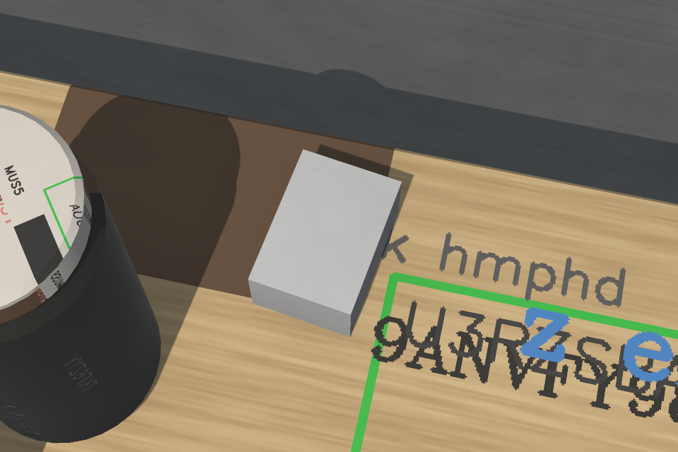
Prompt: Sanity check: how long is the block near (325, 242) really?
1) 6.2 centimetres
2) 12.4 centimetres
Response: 1

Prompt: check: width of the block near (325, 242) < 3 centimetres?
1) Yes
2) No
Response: 2

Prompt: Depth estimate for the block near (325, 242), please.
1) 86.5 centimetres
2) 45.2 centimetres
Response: 2

